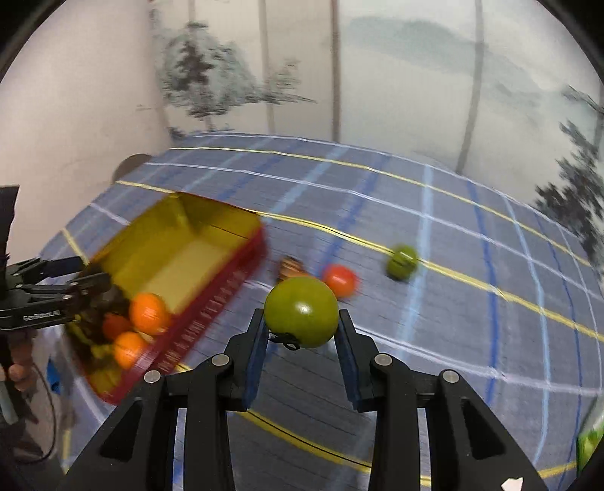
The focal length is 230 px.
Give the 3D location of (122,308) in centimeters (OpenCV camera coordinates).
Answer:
(-20.4, 6.0, 20.3)

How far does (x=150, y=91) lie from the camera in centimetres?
117.5

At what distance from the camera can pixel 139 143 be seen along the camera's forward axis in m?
1.32

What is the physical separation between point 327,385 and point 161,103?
2078 mm

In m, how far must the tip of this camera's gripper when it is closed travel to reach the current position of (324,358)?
0.07

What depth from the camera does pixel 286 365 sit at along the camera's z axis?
17.7 centimetres

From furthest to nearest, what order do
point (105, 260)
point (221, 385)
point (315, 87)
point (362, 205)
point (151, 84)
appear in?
1. point (151, 84)
2. point (315, 87)
3. point (362, 205)
4. point (105, 260)
5. point (221, 385)

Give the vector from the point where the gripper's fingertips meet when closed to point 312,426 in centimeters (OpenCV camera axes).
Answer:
(0.8, 9.1, 1.0)

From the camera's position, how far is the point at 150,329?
0.18 m

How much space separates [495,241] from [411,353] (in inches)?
10.02

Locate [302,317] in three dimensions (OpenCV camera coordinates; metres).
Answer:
(0.001, 0.027, 0.099)

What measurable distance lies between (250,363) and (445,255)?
0.27 m

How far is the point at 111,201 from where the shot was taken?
1.359 feet

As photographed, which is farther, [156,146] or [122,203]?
[156,146]

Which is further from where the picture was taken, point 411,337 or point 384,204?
point 384,204

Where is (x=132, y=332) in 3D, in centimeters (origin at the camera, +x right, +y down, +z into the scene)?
(-16.2, 7.4, 17.3)

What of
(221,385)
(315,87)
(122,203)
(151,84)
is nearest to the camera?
(221,385)

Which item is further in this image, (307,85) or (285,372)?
(307,85)

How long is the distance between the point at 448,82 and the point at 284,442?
93.1cm

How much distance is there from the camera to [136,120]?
1204 mm

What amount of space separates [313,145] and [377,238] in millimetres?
353

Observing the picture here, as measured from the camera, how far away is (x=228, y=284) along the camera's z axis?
0.679ft

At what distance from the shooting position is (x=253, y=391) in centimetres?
7.2

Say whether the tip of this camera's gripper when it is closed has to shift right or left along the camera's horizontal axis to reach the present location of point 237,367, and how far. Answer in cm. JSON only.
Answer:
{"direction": "left", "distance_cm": 2.3}

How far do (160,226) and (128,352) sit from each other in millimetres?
202

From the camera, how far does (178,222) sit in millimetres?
317

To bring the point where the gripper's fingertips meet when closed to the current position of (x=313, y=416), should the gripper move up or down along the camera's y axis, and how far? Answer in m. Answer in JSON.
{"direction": "down", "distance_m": 0.085}
